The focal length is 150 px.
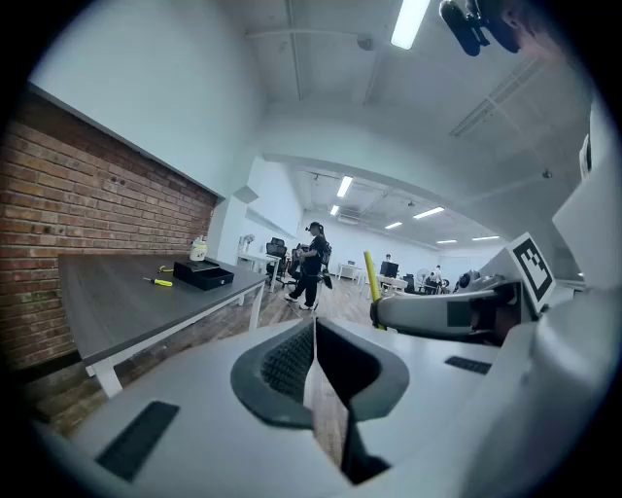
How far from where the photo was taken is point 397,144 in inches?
60.56

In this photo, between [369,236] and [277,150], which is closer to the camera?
[277,150]

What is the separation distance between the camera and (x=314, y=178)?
374.5cm

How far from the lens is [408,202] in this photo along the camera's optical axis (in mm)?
3779

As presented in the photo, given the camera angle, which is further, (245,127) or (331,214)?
(331,214)

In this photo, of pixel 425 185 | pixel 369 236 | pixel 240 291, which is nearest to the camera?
pixel 240 291

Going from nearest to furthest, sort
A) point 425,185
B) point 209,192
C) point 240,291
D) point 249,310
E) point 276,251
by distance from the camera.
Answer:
1. point 240,291
2. point 209,192
3. point 425,185
4. point 249,310
5. point 276,251

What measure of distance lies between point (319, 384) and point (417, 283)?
504.4cm

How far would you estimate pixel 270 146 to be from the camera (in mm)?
1609

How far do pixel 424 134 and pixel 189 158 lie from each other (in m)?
2.889

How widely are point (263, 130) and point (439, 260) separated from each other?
21.551 ft

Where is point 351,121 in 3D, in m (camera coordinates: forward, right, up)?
(1.561, 0.537, 1.712)

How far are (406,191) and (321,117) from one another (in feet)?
5.025

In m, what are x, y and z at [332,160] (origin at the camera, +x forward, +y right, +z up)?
(1.568, 0.255, 1.048)

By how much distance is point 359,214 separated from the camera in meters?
4.958

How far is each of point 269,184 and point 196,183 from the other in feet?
5.439

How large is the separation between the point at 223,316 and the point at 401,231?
563.5 cm

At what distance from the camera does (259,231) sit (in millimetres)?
3082

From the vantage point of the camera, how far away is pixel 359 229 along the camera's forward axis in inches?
195.64

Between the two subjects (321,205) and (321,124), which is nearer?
(321,124)

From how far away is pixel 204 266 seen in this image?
2.363 ft

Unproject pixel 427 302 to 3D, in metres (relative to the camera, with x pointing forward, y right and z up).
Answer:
(0.090, 0.087, -0.040)

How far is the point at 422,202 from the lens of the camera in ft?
11.374
